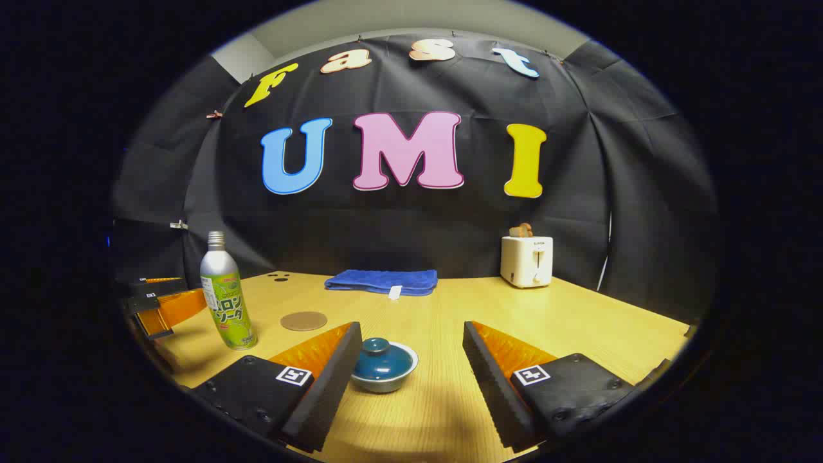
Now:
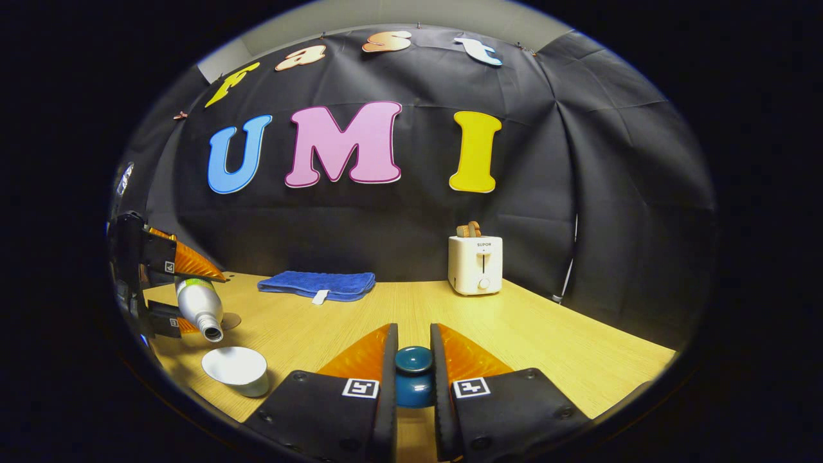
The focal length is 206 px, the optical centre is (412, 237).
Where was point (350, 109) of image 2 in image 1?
[413, 118]
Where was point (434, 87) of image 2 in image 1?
[486, 99]
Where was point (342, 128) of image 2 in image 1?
[408, 136]
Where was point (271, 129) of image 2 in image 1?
[331, 133]
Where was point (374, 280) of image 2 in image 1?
[437, 277]
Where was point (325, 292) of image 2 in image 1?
[399, 288]
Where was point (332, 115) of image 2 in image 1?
[395, 122]
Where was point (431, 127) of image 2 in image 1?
[487, 138]
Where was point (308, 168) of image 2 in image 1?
[376, 172]
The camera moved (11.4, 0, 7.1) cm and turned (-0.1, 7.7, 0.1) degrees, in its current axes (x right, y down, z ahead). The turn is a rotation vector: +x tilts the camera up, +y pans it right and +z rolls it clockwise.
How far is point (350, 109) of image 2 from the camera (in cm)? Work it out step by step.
Same point in image 1: (413, 118)
Lens distortion: too large to triangulate
Depth ~ 52.0 cm
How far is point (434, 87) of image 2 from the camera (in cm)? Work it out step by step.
Same point in image 1: (486, 99)
Lens distortion: too large to triangulate
Depth ~ 51.1 cm
